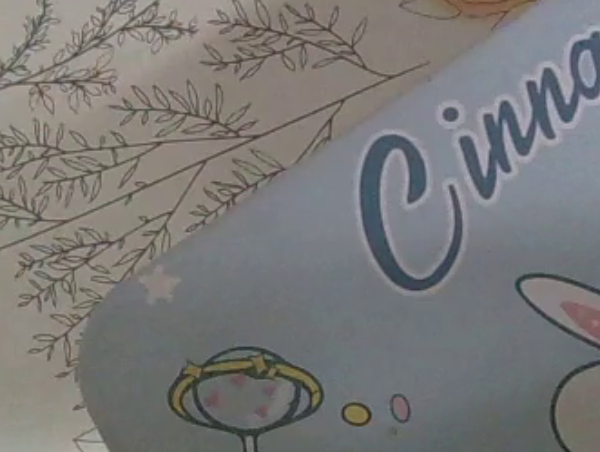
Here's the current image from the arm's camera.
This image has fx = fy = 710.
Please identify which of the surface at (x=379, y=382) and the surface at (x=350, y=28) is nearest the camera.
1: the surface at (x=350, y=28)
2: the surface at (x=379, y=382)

2: the surface at (x=379, y=382)

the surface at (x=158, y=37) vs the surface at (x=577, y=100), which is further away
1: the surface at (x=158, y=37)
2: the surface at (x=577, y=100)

1: the surface at (x=158, y=37)

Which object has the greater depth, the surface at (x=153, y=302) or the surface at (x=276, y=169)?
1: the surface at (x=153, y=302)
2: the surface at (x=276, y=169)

2: the surface at (x=276, y=169)

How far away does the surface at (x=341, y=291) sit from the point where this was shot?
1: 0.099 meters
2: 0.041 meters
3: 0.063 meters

1: 0.099 meters

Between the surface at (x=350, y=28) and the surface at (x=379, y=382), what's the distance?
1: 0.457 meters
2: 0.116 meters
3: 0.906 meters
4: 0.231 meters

2: 0.116 meters

